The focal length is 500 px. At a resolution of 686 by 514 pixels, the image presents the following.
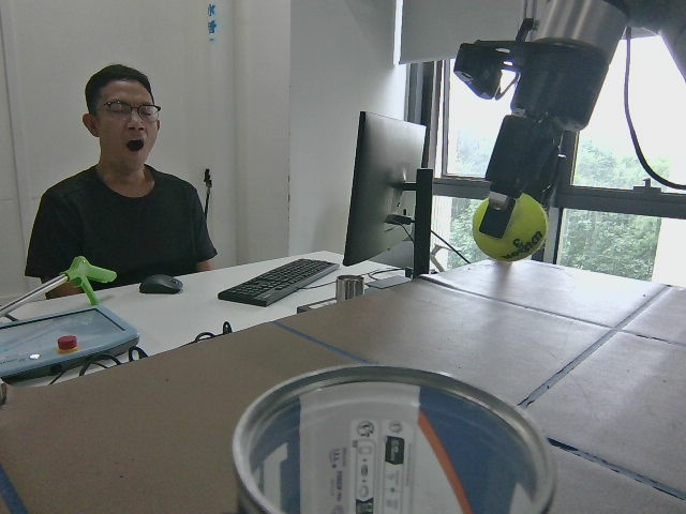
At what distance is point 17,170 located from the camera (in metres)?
2.170

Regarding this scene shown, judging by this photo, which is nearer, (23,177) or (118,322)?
(118,322)

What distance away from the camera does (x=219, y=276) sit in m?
1.453

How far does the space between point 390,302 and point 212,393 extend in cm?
43.6

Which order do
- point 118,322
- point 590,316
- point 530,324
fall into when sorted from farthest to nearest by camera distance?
1. point 118,322
2. point 590,316
3. point 530,324

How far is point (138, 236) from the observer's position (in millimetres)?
1385

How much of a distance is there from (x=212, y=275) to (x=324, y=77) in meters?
1.428

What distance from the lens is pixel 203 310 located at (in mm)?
1158

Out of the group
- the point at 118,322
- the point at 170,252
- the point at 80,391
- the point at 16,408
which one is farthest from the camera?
the point at 170,252

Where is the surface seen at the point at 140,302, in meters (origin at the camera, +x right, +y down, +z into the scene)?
(-0.486, 0.102, 1.197)

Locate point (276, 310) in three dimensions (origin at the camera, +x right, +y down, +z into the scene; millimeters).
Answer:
(-159, 118, 1174)

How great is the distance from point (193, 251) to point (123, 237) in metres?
0.226

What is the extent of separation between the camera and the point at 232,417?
522mm

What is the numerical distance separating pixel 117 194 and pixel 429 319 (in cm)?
95.6

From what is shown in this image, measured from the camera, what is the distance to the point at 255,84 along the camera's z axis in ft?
7.980

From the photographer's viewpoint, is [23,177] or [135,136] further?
[23,177]

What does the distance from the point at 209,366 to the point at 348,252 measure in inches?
18.43

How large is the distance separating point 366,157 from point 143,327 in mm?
580

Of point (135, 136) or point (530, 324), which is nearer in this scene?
point (530, 324)

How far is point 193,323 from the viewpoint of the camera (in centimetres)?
106.2

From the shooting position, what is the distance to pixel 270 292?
124.9cm

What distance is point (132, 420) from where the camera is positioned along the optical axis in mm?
508

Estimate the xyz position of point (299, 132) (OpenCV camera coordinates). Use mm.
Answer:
(-213, -620, 2418)
